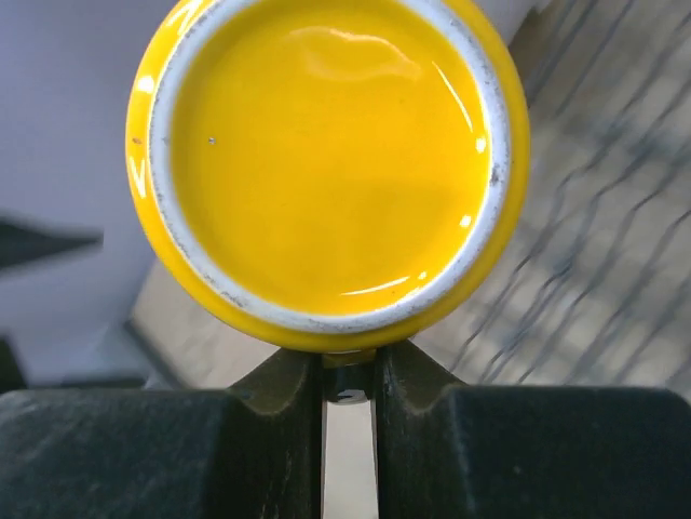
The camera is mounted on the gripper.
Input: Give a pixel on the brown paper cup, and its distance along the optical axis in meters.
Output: This image doesn't seem to have a brown paper cup in it.
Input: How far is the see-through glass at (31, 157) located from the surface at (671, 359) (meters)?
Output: I don't see the see-through glass anywhere in the frame.
